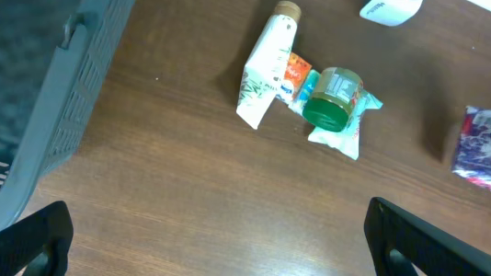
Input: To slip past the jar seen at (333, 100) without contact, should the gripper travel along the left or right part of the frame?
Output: left
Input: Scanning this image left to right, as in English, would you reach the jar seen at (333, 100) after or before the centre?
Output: after
